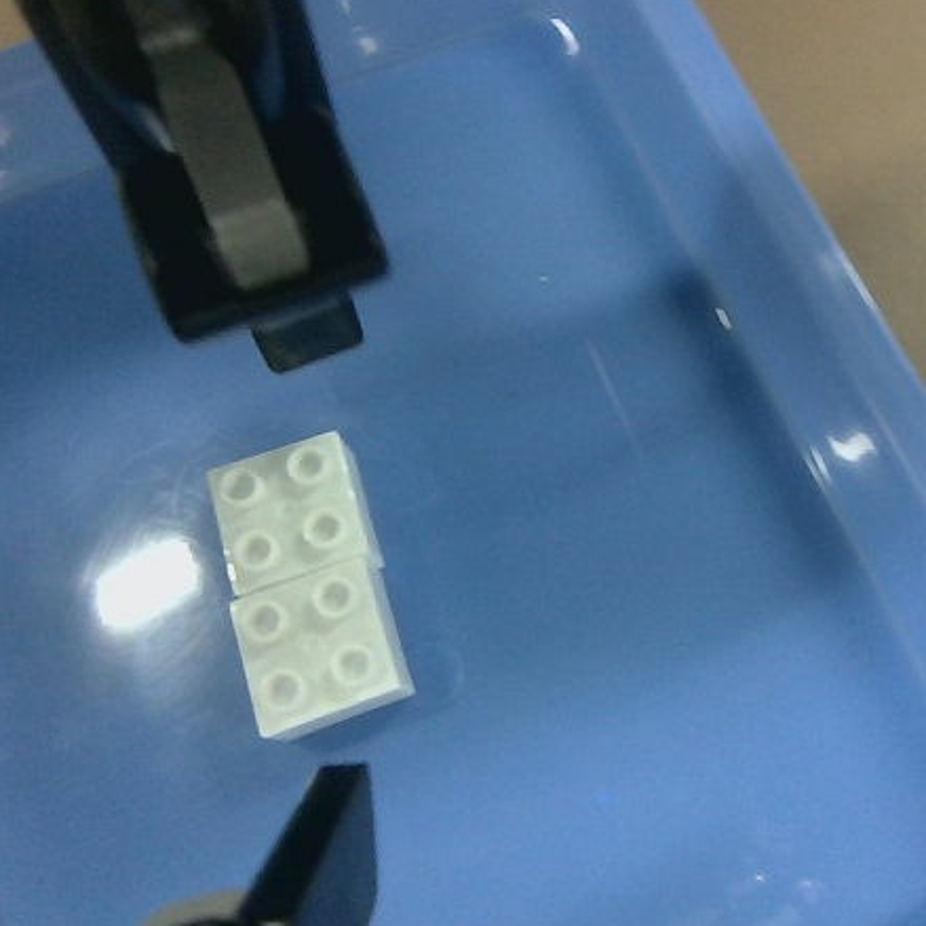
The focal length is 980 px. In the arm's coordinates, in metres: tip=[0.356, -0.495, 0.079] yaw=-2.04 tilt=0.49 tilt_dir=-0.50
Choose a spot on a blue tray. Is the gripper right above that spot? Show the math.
Blue tray: at (722, 610)
Spot straight below the gripper: (641, 793)
Offset right in the picture ≈ 0.022 m
Offset up in the picture ≈ 0.043 m
Picture right, in the arm's axes = (cos(yaw), sin(yaw)) = (cos(-2.04), sin(-2.04)) = (-0.452, -0.892)
Picture up, in the arm's axes = (-sin(yaw), cos(yaw)) = (0.892, -0.452)
Move = offset right × picture right + offset up × picture up = 0.022 × (-0.452, -0.892) + 0.043 × (0.892, -0.452) = (0.028, -0.039) m
New position = tip + move = (0.356, -0.495) + (0.028, -0.039) = (0.384, -0.534) m
Length of the move = √(0.028² + (-0.039)²) = 0.048 m
Lined up (within 0.02 m)? 0.048 ≥ 0.02, so no
